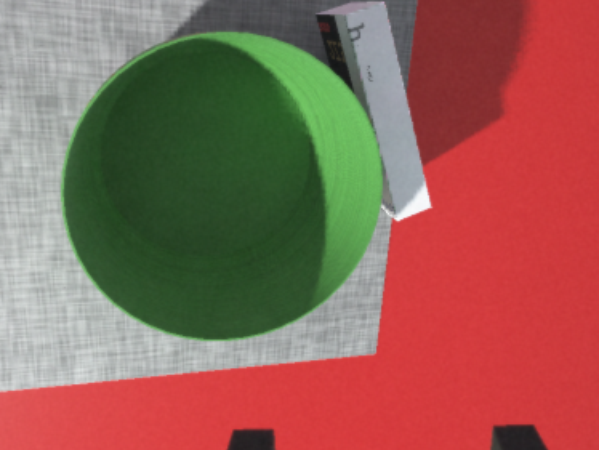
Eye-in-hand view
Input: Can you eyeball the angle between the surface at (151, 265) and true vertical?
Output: around 13°
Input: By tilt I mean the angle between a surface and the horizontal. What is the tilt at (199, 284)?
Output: around 78°
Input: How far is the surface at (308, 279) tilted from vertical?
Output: around 4°
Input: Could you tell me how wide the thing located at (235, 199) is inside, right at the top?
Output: around 0.16 metres
